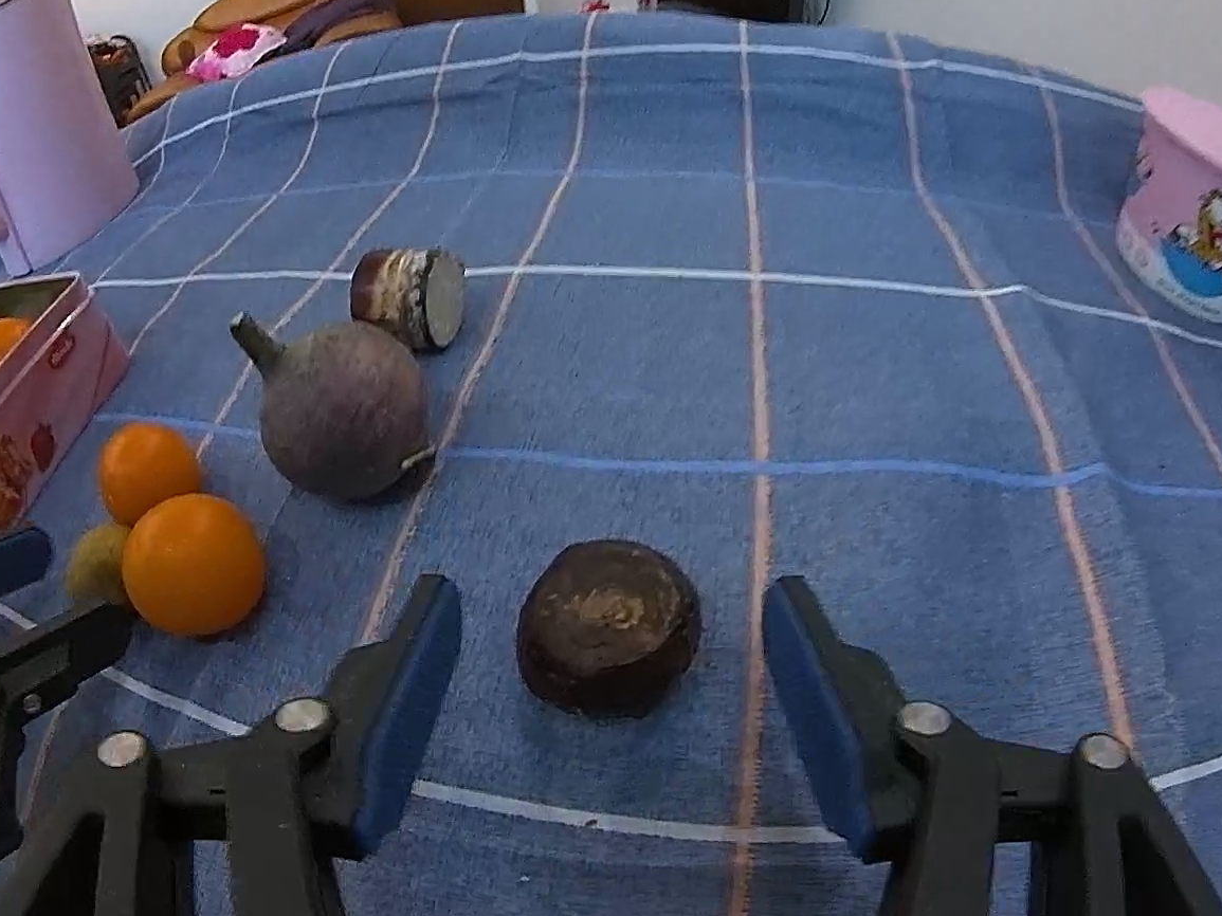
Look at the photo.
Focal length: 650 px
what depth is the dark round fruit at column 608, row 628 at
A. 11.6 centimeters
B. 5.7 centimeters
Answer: A
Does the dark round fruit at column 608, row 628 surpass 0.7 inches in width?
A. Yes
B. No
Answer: A
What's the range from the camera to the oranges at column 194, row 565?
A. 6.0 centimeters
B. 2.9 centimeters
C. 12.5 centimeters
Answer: C
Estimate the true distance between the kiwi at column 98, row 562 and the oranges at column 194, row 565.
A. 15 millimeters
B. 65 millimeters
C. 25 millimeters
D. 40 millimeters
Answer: D
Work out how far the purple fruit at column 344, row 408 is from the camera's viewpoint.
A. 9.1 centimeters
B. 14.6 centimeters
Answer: B
